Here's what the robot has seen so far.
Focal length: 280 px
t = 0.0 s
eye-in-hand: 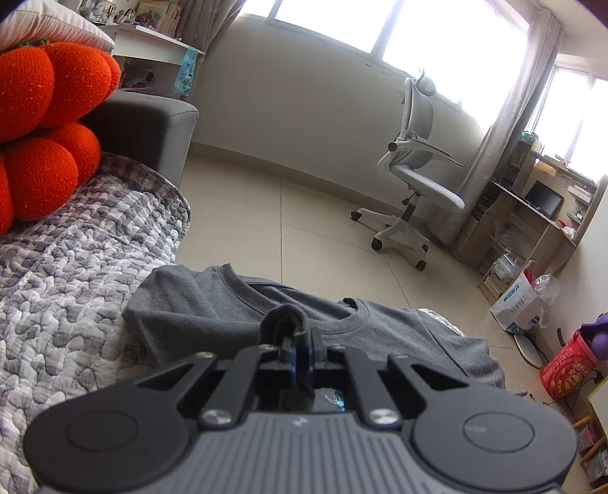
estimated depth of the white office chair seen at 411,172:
1490 millimetres
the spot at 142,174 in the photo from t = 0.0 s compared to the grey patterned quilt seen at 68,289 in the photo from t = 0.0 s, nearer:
the grey patterned quilt seen at 68,289 in the photo from t = 0.0 s
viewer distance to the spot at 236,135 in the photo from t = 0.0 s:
1770 millimetres
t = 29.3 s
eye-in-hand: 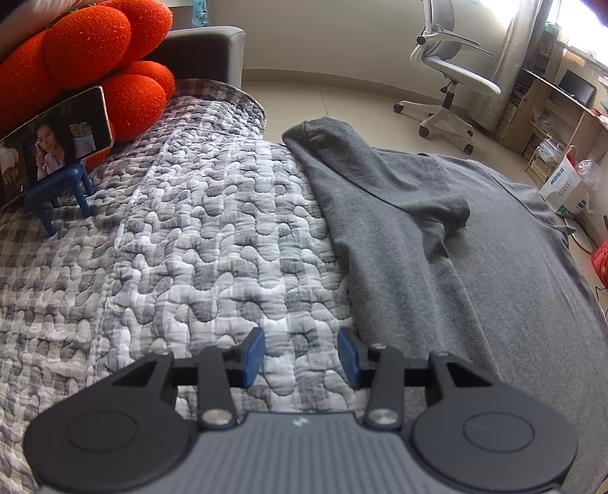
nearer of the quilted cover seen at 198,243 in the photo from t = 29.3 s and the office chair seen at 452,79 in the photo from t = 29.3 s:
the quilted cover
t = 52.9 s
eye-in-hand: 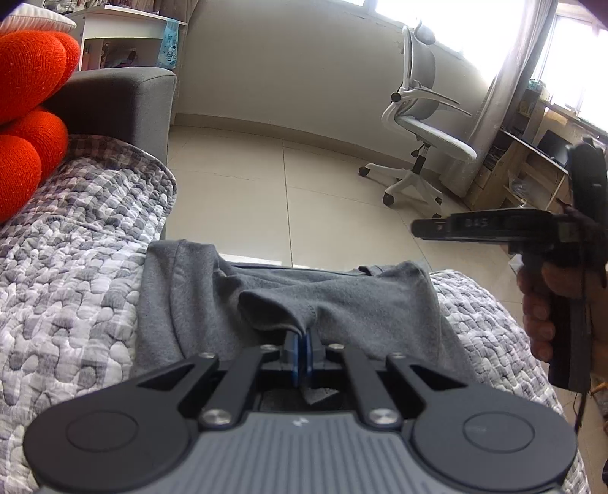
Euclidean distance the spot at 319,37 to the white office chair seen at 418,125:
880 millimetres
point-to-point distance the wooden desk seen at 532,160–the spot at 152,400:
2528 millimetres
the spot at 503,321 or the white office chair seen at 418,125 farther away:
the white office chair seen at 418,125
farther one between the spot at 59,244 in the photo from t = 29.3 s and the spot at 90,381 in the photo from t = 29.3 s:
the spot at 59,244 in the photo from t = 29.3 s
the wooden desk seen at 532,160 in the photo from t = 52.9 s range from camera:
1538 millimetres
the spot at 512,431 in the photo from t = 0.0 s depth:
43 millimetres
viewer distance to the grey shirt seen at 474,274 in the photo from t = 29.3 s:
230 millimetres
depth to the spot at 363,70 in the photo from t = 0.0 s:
1555 millimetres
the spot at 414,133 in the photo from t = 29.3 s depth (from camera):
1411 millimetres
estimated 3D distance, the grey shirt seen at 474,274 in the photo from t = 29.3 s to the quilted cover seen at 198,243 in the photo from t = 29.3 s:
246 millimetres
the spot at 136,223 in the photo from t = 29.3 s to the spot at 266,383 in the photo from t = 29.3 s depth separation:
66 millimetres
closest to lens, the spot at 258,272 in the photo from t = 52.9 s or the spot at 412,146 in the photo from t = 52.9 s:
the spot at 258,272 in the photo from t = 52.9 s
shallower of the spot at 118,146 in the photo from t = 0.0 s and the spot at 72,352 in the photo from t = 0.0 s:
the spot at 72,352 in the photo from t = 0.0 s
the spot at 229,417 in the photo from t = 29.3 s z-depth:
63 millimetres
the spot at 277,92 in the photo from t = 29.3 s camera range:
1556 millimetres
